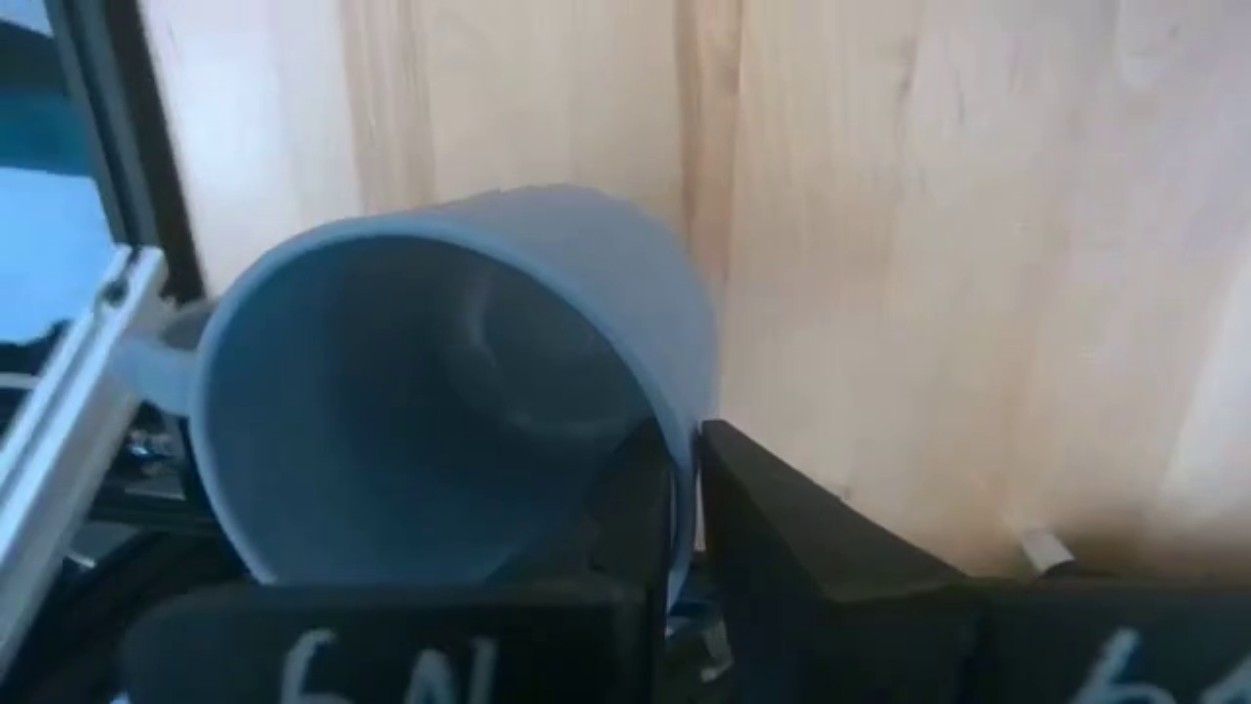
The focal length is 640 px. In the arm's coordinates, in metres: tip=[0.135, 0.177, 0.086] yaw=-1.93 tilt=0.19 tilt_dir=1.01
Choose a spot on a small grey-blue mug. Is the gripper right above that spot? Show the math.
Small grey-blue mug: pixel (450, 392)
Going straight down, the gripper lands at: (721, 317)
Gap right in the picture ≈ -0.061 m
Gap up in the picture ≈ -0.007 m
Picture right, in the arm's axes = (cos(yaw), sin(yaw)) = (cos(-1.93), sin(-1.93)) = (-0.352, -0.936)
Picture up, in the arm's axes = (-sin(yaw), cos(yaw)) = (0.936, -0.352)
Move = gap right · picture right + gap up · picture up = -0.061 · (-0.352, -0.936) + (-0.007) · (0.936, -0.352) = (0.015, 0.060) m
Goal = tip + move = (0.135, 0.177) + (0.015, 0.060) = (0.150, 0.237) m
Length of the move = √(0.015² + 0.060²) = 0.062 m
Lined up (within 0.02 m)? 0.062 ≥ 0.02, so no
